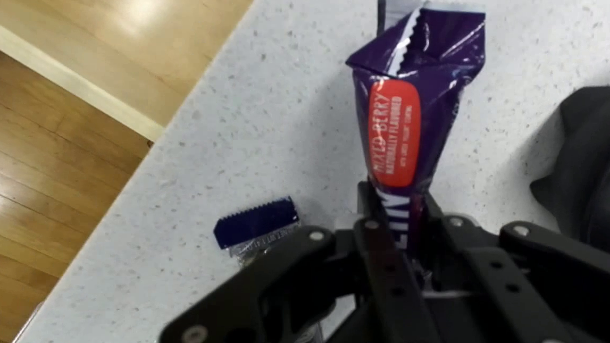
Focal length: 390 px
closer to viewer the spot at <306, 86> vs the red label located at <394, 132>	The red label located at <394, 132>
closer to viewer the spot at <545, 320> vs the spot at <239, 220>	The spot at <545, 320>
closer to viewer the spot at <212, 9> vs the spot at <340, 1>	The spot at <340, 1>
